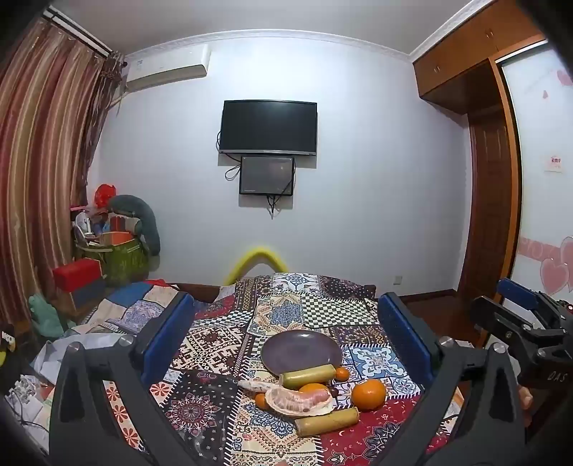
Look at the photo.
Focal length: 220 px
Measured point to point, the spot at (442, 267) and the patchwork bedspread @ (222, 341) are 227 centimeters apart.
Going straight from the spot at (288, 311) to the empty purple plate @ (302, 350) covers 20 centimeters.
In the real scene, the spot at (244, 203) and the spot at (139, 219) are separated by 88 centimeters, point to point.
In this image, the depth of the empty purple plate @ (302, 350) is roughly 50 centimeters.
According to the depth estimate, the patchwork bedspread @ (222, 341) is 50 centimeters from the camera.
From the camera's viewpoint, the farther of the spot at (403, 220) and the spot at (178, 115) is the spot at (403, 220).
